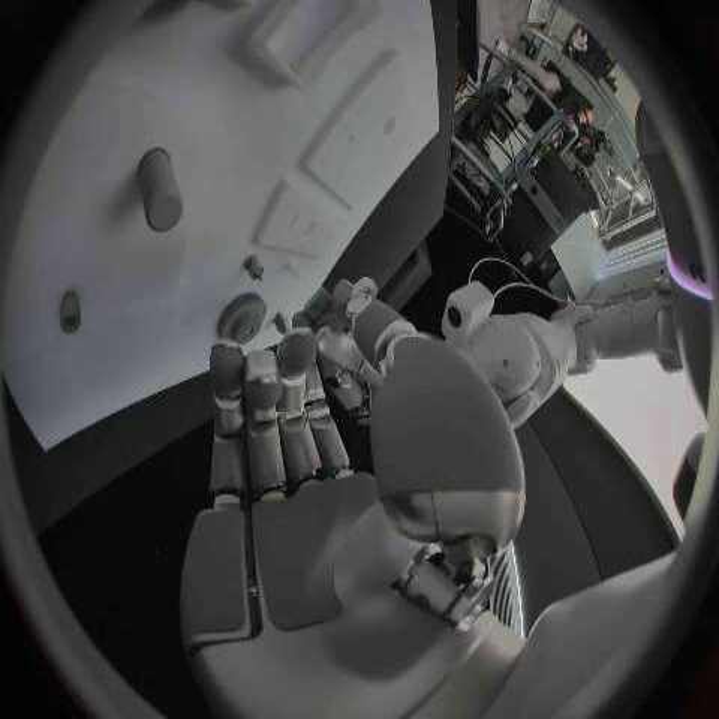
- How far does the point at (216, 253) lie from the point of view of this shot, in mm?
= 126
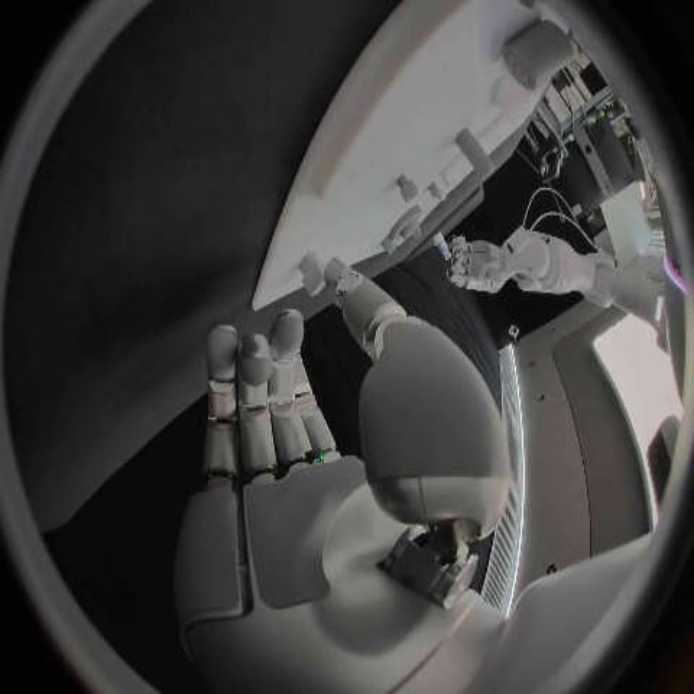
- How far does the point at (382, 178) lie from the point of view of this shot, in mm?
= 107
